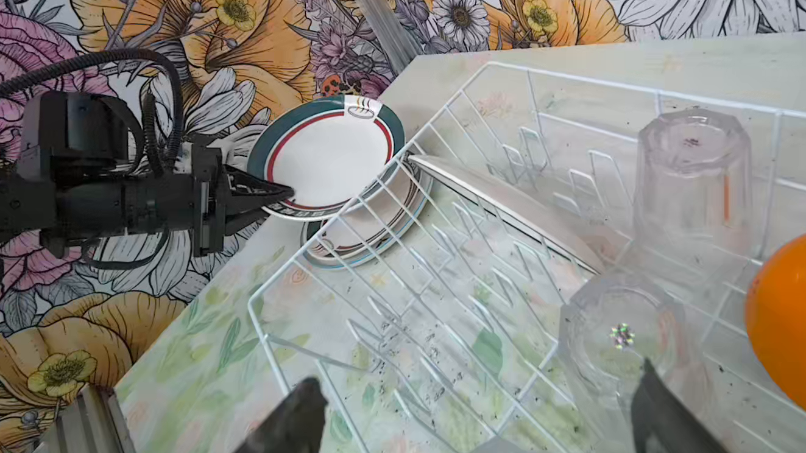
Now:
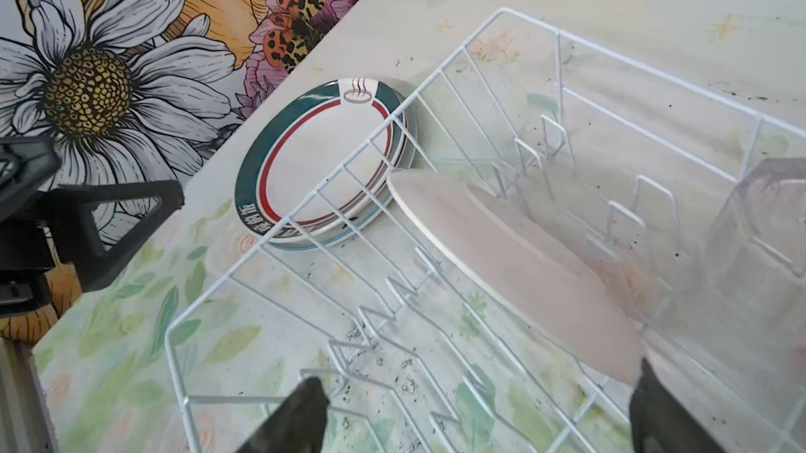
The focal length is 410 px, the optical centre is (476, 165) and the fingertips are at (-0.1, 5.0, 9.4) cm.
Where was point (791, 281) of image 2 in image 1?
[675, 176]
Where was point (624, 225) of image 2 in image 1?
[594, 208]
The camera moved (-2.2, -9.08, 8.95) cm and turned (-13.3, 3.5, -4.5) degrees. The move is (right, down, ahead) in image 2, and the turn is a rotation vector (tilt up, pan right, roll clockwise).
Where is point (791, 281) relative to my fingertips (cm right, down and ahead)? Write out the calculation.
In image 1: (675, 176)
Lens distortion: small
With the camera's turn undone = (675, 176) rotated by (13.3, -3.5, 4.5) degrees = (650, 95)
Disparity in y = 95 - 281 = -186 px
Pixels from centre = 95 - 165 = -70 px
Depth = (focal length * move down - pixels from centre * move ahead) / disparity = (410 * (-9.08) - (-70) * 8.95) / (-186) = (-3722.8 - (-626.5)) / (-186) = -3096.3 / (-186) = 16.6 cm
Right of the camera ≈ 12.8 cm
Down from the camera ≈ 4.4 cm
Offset = (right, down, depth) - fingertips = (12.8, 4.4, 16.6) - (-0.1, 5.0, 9.4) = (12.9, -0.6, 7.2) cm
Is that point where the fingertips would close? no
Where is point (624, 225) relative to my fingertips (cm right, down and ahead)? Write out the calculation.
In image 1: (594, 208)
Lens distortion: small
With the camera's turn undone = (594, 208) rotated by (13.3, -3.5, 4.5) degrees = (567, 121)
Disparity in y = 121 - 225 = -104 px
Pixels from centre = 121 - 165 = -44 px
Depth = (focal length * move down - pixels from centre * move ahead) / disparity = (410 * (-9.08) - (-44) * 8.95) / (-104) = (-3722.8 - (-393.8)) / (-104) = -3329 / (-104) = 32.0 cm
Right of the camera ≈ 11.5 cm
Down from the camera ≈ 4.4 cm
Offset = (right, down, depth) - fingertips = (11.5, 4.4, 32.0) - (-0.1, 5.0, 9.4) = (11.6, -0.6, 22.6) cm
Is that point where the fingertips would close? no
